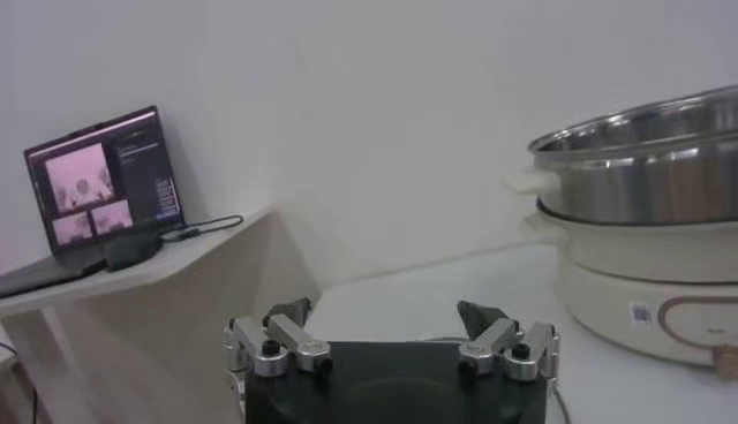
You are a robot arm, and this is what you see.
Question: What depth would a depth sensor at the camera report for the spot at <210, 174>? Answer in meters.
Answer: 0.806 m

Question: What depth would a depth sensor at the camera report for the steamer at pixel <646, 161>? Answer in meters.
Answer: 0.319 m

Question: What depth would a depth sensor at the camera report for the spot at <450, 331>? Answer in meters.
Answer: 0.532 m

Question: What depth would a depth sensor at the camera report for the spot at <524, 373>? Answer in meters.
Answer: 0.141 m

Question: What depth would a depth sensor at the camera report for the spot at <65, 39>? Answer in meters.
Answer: 0.790 m

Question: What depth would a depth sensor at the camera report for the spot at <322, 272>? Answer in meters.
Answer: 0.816 m

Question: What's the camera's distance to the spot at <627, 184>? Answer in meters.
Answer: 0.336 m

